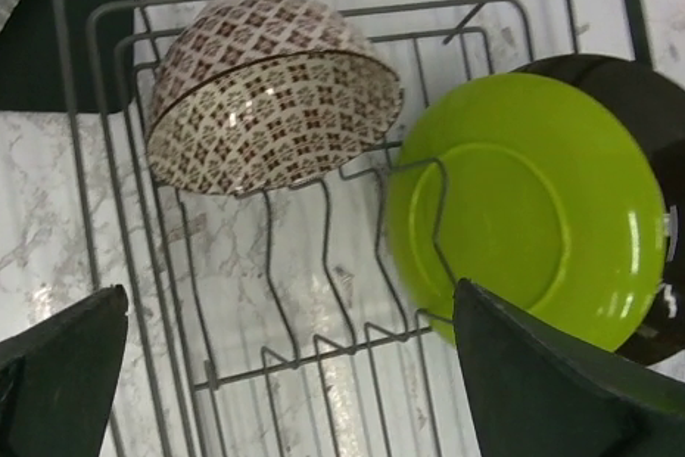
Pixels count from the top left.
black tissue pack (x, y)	not found
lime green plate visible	yes
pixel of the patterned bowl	(265, 93)
